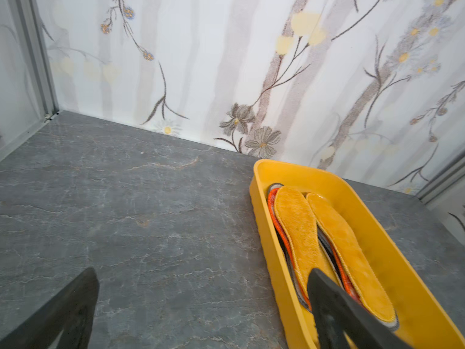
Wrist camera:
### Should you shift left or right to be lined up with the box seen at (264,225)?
right

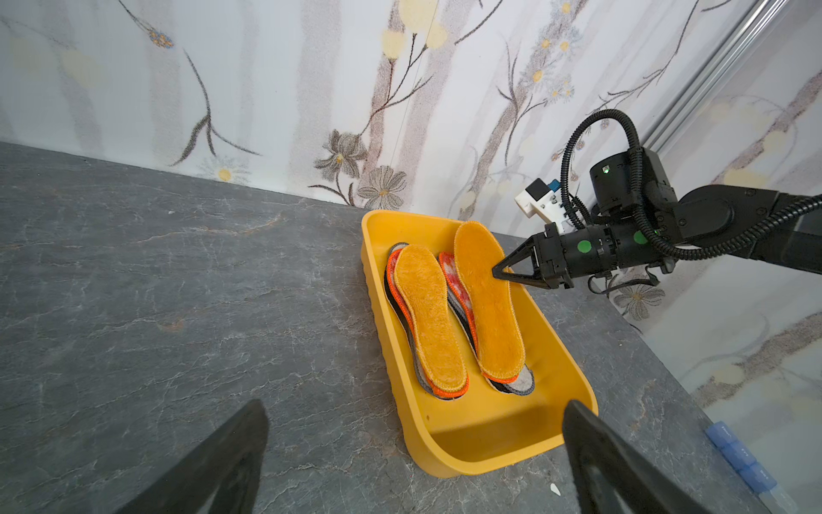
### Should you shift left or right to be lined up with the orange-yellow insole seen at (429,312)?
right

